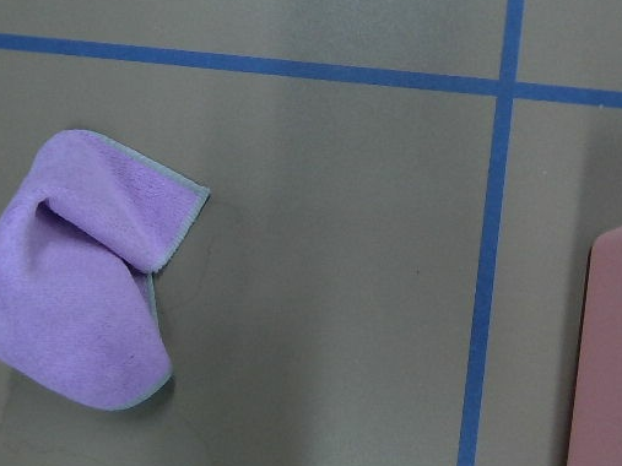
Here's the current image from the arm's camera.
Would you say point (17,229) sits under 10 centimetres away from the camera? Write 1 for yes and 0 for no.
0
What distance is point (152,27) from the camera at? (in centimetres) Round it. Write numbers in words.
Thirty-six centimetres.
Not the pixel distance, the real one: how far is point (276,381) from point (25,26)? (in centimetres) Round it. Write numbers in words.
Twenty-eight centimetres.
From the camera, how far is point (483,182)? (in centimetres) Round it. Write numbers in words.
Thirty-five centimetres.
the depth at point (126,337)? (in centimetres) Round it. Write numbers in words.
Thirty-one centimetres.
what's the real distance point (126,337) to point (152,27)
(in centimetres) Round it. Write numbers in words.
Twenty centimetres.
Depth to point (25,26), please. (in centimetres) Round it. Write numbers in words.
Thirty-six centimetres.
Point (465,137) from point (483,182), distance? (in centimetres) Round it. Write numbers in words.
Three centimetres.
